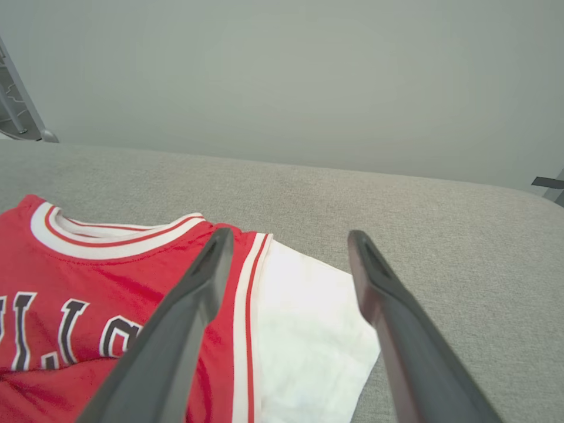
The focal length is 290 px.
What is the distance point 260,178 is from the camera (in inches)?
14.21

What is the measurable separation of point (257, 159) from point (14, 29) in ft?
1.779

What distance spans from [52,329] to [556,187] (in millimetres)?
741

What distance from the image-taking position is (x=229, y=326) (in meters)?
0.206

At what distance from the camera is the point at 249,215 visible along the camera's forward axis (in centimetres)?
29.8

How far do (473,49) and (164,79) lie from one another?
0.516 m

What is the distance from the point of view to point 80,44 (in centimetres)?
52.5

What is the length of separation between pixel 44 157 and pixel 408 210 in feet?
1.562

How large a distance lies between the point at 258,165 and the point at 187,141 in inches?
11.67

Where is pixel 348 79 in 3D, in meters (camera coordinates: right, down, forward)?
(0.109, -0.216, 0.471)

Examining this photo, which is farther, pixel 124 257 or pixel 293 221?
pixel 293 221

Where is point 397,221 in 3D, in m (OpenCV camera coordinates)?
(0.121, 0.010, 0.305)

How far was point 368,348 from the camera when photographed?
0.201m

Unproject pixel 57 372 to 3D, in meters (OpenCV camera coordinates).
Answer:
(-0.144, 0.103, 0.179)

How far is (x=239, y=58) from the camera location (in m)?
0.485

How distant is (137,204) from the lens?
30.4 centimetres

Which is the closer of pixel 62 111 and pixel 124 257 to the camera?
pixel 124 257

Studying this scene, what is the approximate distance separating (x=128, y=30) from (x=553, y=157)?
2.523 ft

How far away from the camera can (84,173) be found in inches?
13.84

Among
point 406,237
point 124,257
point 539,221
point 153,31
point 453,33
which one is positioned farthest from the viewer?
point 153,31

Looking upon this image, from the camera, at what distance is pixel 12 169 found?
13.99 inches

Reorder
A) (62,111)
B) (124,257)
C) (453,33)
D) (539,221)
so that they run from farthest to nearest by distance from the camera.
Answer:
(62,111)
(453,33)
(539,221)
(124,257)

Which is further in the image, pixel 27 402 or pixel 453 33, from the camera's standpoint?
pixel 453 33
